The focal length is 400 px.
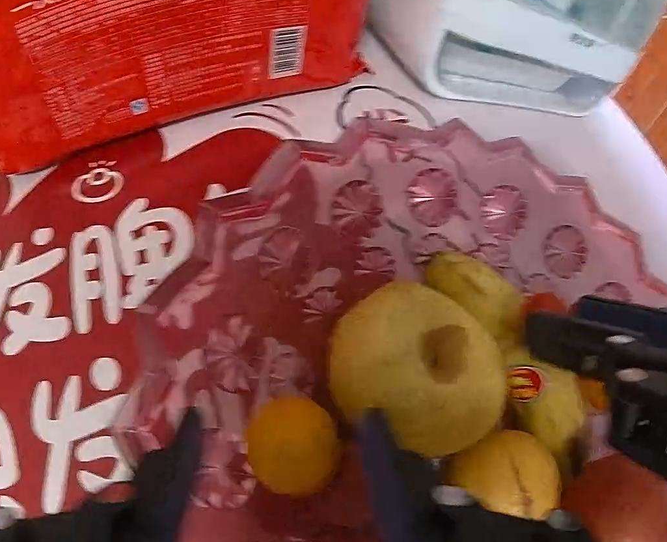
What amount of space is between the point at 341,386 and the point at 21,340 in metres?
0.168

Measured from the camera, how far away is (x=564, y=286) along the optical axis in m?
0.198

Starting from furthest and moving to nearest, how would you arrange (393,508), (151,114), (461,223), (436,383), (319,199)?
(151,114) > (461,223) > (319,199) > (436,383) > (393,508)

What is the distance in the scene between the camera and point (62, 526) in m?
0.058

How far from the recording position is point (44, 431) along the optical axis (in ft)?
0.472

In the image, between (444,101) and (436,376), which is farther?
(444,101)

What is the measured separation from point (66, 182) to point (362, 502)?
0.811 ft

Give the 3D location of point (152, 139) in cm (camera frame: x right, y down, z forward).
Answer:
(-11.7, -9.1, 23.8)

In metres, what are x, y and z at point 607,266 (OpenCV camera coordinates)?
(0.155, -0.007, 0.187)

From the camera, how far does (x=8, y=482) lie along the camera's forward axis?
126 mm

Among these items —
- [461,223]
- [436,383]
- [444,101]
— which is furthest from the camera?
[444,101]

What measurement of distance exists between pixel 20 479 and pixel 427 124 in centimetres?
34.5

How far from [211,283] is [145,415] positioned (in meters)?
0.050

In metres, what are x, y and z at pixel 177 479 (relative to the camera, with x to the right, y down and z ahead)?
(-0.034, 0.047, 0.076)

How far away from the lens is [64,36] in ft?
0.475

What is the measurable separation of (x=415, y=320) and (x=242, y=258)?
0.066 meters

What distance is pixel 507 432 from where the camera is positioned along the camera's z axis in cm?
14.3

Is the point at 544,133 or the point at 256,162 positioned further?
the point at 544,133

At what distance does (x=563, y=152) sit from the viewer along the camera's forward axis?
314 millimetres

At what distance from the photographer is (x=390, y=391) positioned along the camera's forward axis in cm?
12.7

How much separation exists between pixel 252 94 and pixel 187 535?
25.6 centimetres

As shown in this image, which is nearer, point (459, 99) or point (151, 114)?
point (151, 114)

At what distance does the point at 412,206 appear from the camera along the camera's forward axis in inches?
7.52
